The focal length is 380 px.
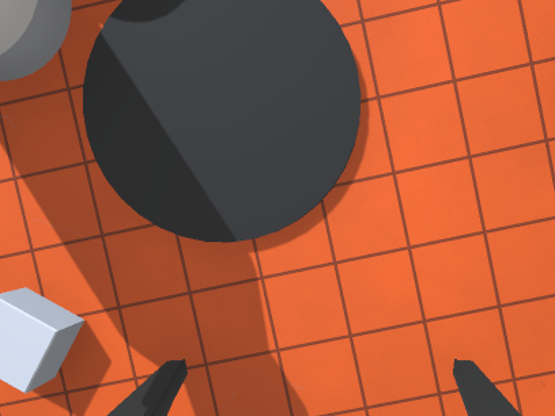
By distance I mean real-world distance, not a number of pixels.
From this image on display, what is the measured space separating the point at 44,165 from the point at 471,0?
0.564 feet

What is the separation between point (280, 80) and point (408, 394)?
12.7 cm

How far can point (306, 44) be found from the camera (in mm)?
140

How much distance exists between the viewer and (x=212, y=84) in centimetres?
14.7

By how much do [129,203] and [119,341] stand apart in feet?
0.179

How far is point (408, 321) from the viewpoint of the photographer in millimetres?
136

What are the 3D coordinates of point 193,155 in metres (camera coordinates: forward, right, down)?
(0.148, -0.029, -0.019)

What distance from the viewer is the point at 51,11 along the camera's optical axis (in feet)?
0.503

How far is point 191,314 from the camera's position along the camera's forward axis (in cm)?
15.2

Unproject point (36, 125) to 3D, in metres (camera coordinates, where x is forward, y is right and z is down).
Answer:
(0.165, -0.090, -0.031)

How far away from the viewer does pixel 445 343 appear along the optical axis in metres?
0.133

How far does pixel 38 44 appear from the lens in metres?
0.155

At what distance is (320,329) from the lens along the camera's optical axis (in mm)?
142
